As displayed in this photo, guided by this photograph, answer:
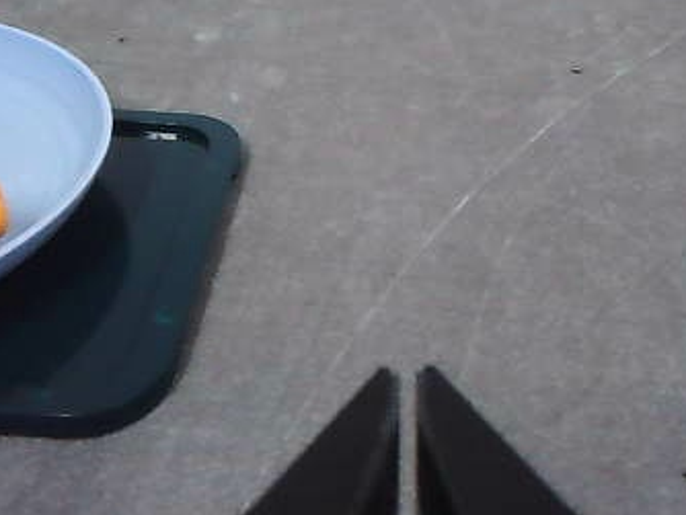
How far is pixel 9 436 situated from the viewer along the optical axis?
26.7cm

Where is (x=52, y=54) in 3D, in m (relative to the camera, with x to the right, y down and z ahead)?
(-0.115, -0.081, 0.370)

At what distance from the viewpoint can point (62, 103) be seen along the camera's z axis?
0.363 m

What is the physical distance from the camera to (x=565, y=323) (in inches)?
12.18

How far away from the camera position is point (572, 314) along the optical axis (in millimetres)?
312

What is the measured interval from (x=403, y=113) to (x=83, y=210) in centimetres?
14.8

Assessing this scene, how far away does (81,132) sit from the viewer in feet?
1.137

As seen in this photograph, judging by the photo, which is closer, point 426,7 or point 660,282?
point 660,282

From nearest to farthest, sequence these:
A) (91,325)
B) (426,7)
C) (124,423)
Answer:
(124,423), (91,325), (426,7)

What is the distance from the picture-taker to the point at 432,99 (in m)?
0.426

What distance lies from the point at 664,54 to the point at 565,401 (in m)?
0.264

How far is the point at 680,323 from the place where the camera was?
31.1 centimetres

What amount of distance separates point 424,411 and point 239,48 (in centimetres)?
37.5

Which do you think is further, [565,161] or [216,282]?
[565,161]

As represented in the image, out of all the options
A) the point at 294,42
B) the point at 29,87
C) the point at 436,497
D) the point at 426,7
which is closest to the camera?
the point at 436,497

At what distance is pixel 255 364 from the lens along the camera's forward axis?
0.290 metres

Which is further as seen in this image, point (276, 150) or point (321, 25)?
point (321, 25)

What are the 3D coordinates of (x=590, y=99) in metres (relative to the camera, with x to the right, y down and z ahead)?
(0.119, -0.076, 0.433)

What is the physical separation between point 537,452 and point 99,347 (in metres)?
0.134

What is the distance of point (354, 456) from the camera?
0.316 feet

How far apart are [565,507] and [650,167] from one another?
32.7 centimetres

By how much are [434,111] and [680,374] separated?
6.89 inches

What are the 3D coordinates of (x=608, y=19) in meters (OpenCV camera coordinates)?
(0.151, -0.135, 0.508)
